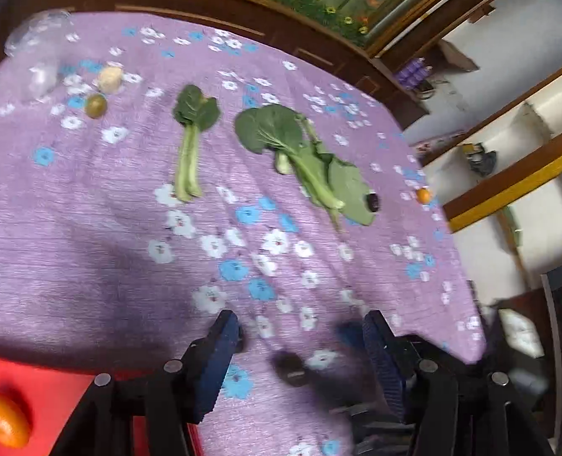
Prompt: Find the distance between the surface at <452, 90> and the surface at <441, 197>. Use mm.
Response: ~771 mm

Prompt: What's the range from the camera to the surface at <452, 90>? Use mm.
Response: ~1249 mm

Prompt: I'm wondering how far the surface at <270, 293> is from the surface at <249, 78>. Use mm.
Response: ~322 mm

